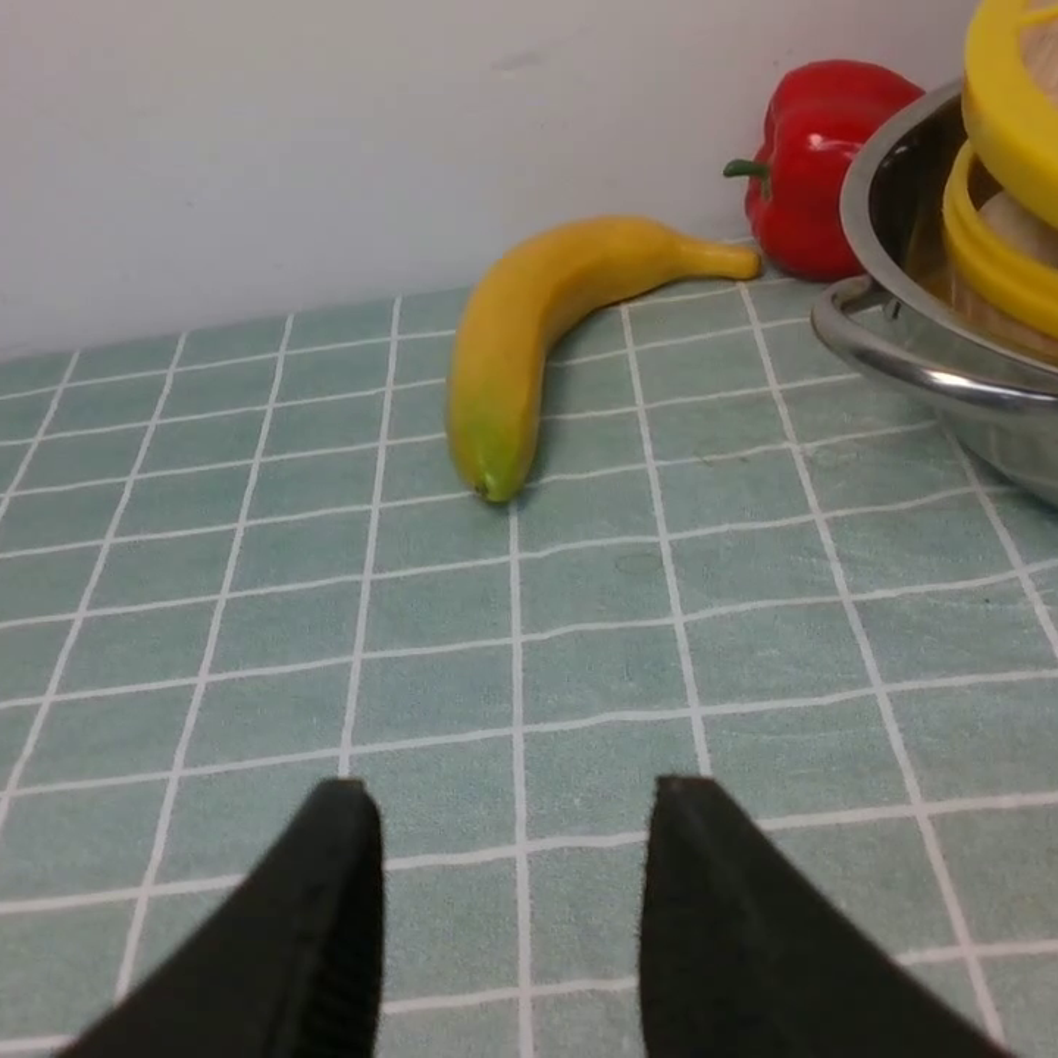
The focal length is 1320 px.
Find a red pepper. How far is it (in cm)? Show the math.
Location: (841, 97)
Opposite edges: (777, 264), (848, 61)
Span in pixels = √((848 - 777)² + (264 - 61)²) = 215 px
True span ≈ 7.7 cm
Distance from the camera = focal length · true span / span in pixels = 1320 · 7.7 / 215 = 47.3 cm
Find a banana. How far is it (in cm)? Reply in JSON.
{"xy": [600, 259], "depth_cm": 50.3}
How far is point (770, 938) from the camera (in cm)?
8.7
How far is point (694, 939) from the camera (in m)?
0.10
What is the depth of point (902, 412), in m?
0.43
